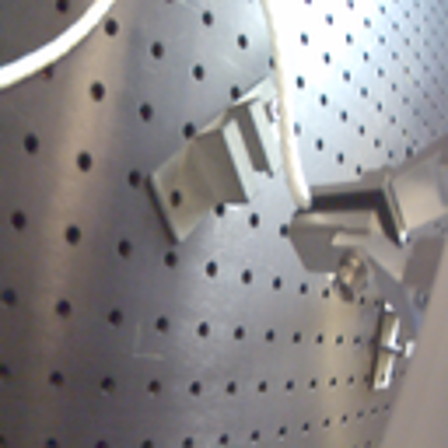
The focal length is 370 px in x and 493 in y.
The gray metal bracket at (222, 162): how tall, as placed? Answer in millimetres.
28 mm

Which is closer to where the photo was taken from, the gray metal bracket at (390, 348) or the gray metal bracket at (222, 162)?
the gray metal bracket at (222, 162)

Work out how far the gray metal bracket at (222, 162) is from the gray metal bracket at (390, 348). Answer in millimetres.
210 mm

